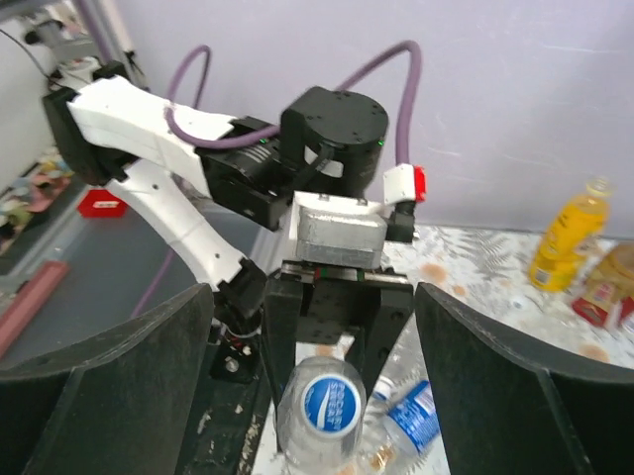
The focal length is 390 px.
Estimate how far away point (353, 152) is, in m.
0.242
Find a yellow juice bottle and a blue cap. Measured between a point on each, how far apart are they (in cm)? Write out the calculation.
Yellow juice bottle: at (569, 239), depth ~ 56.8 cm
Blue cap: at (331, 400), depth ~ 18.5 cm
Gap in the image plane ~ 37.3 cm
Depth gap = 56.8 - 18.5 = 38.3 cm
Total distance = sqrt(gap in the image plane**2 + depth gap**2) = sqrt(37.3**2 + 38.3**2) = 53.5 cm
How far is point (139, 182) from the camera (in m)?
0.469
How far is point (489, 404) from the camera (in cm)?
8.5
